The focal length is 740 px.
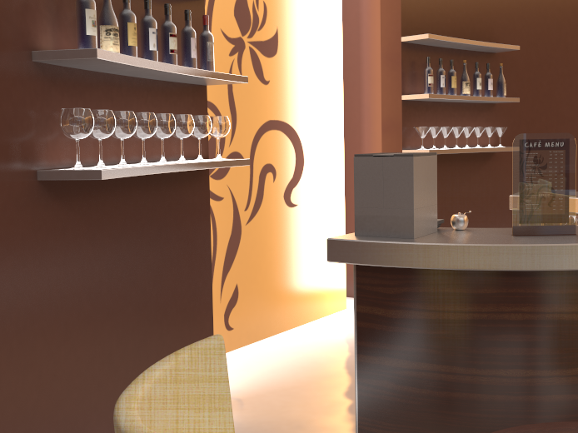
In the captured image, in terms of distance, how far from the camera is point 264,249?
5.60 metres

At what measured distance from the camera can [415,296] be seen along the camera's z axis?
114 inches

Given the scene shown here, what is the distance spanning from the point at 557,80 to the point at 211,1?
3.60 metres

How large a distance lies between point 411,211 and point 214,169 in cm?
242

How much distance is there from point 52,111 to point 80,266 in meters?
0.62

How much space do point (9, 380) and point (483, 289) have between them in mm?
1723

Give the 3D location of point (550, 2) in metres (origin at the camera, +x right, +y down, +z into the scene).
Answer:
(2.46, -2.01, 6.76)

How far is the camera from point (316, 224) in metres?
6.12

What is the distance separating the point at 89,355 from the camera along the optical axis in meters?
3.04

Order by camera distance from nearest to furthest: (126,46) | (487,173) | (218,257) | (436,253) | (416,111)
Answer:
(436,253), (126,46), (218,257), (416,111), (487,173)

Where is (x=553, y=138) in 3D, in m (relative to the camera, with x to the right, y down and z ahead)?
(1.07, -0.31, 2.93)

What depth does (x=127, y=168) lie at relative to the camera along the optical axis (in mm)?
2798

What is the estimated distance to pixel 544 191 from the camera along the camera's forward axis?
2949 millimetres

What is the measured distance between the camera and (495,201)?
656 centimetres

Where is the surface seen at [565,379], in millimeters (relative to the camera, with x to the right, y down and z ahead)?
(1065, 626, 2819)

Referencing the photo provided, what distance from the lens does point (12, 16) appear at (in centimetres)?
251

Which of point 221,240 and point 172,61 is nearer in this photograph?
point 172,61

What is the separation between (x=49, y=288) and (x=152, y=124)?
0.81m

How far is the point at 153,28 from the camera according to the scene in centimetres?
318

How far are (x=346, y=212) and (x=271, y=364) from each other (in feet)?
7.53

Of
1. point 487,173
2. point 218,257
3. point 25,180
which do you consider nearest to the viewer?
point 25,180

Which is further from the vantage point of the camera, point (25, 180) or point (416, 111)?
point (416, 111)

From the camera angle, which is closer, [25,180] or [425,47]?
[25,180]
